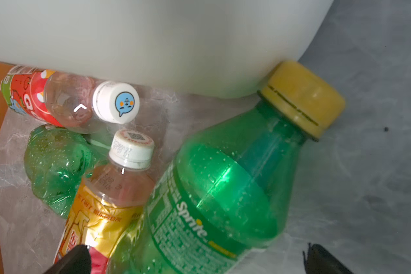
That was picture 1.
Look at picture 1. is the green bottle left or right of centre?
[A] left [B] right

[A]

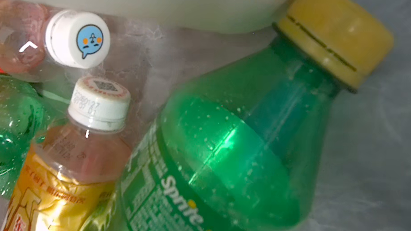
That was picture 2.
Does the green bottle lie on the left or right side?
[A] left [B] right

[A]

